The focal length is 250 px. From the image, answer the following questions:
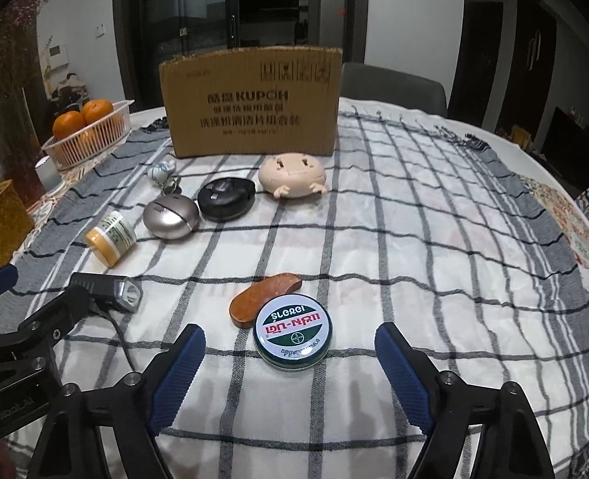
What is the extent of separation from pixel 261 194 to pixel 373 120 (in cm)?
36.9

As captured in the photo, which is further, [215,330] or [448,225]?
[448,225]

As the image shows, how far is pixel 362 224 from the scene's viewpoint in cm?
23.9

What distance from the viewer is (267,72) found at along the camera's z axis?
0.254 metres

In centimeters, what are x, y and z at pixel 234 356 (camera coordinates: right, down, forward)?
(-3.8, 7.4, 14.6)

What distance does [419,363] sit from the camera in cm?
7.6

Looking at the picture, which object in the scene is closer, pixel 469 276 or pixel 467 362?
pixel 467 362

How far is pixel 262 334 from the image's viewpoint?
0.461 ft

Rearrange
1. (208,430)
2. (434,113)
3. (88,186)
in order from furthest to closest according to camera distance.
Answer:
(434,113), (88,186), (208,430)

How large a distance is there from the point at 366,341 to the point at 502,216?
0.287 m

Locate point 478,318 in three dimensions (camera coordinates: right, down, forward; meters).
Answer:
(0.154, 0.062, 0.163)

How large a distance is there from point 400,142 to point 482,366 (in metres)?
0.387

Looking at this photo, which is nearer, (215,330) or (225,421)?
(225,421)

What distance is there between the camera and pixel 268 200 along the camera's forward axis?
263 mm

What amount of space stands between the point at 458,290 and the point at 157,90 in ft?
6.448

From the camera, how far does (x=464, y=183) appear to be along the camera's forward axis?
0.319 m

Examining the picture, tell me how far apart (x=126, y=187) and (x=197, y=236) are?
0.177 m

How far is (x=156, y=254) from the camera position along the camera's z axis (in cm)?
20.7

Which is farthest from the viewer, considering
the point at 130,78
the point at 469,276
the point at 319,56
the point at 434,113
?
the point at 130,78

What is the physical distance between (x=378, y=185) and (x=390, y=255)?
0.376 feet

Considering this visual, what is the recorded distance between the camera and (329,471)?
0.311ft

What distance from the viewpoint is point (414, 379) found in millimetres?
69

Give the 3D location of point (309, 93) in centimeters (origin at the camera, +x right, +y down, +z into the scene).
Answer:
(1.9, -17.9, 27.3)
